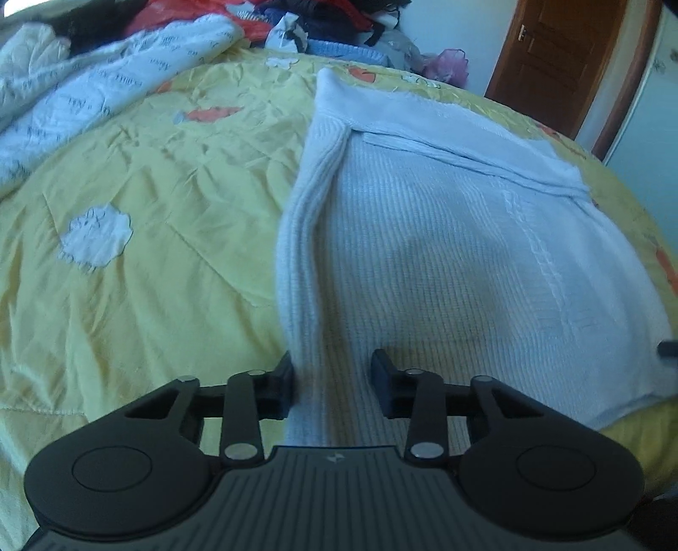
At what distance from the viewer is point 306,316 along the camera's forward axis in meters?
0.143

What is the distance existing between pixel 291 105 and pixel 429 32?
2105mm

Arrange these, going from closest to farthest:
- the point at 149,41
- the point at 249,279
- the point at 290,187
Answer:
the point at 249,279
the point at 290,187
the point at 149,41

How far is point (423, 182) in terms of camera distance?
28.5 cm

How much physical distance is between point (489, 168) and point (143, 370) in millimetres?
395

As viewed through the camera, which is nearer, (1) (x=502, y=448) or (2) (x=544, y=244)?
(1) (x=502, y=448)

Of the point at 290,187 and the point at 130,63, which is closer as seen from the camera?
the point at 290,187

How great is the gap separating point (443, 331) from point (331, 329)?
70 millimetres

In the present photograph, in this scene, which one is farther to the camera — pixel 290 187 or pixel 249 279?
pixel 290 187

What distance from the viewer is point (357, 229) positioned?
0.726 ft

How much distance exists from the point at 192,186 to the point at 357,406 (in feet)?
0.686

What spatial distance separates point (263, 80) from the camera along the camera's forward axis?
407mm

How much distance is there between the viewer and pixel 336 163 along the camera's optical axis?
0.253 metres

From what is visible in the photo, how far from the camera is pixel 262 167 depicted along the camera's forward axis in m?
0.260

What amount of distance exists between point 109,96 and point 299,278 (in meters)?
0.395

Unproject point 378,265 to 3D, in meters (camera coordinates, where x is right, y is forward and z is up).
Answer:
(0.028, 0.202, 0.010)

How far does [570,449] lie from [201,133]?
0.368 meters

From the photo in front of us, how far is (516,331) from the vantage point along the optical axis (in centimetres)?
19.0

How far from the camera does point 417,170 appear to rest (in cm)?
29.9

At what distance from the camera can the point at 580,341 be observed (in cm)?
19.2

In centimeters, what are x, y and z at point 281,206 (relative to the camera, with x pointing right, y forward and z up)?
(-4.0, 23.3, 5.7)

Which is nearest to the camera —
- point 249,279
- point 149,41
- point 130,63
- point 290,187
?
point 249,279

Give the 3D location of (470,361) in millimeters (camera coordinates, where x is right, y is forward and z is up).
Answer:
(81, 171, -48)
